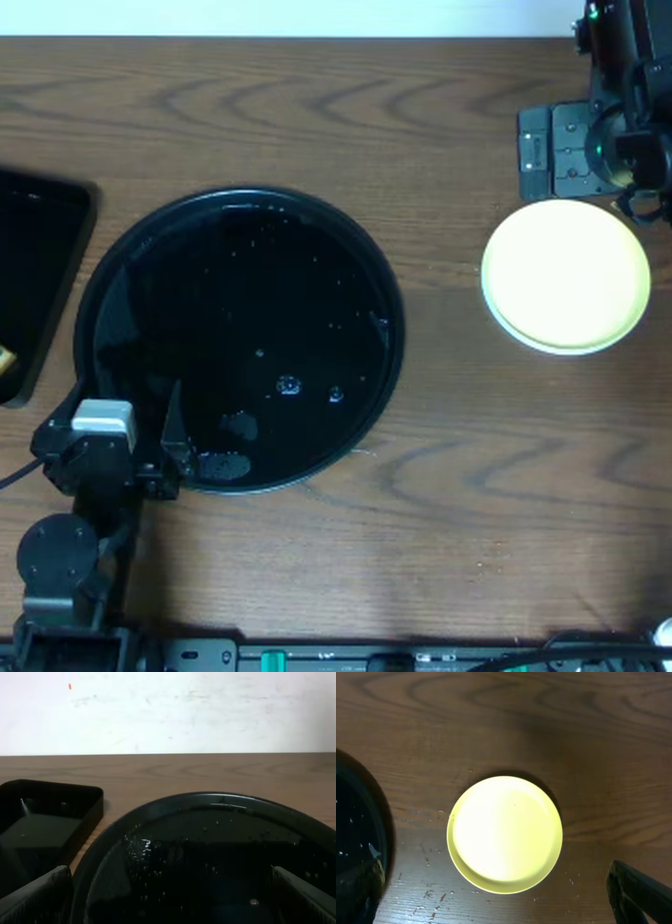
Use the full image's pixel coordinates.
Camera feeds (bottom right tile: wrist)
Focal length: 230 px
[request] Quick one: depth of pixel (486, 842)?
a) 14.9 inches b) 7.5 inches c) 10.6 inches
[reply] a
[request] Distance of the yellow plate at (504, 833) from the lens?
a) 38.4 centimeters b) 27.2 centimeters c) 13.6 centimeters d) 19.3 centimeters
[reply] a
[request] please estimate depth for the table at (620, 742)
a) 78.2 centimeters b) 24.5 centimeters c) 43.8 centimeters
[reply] c
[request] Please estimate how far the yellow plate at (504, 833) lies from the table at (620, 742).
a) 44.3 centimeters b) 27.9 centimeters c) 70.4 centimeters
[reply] b
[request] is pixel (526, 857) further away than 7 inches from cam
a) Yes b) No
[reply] a
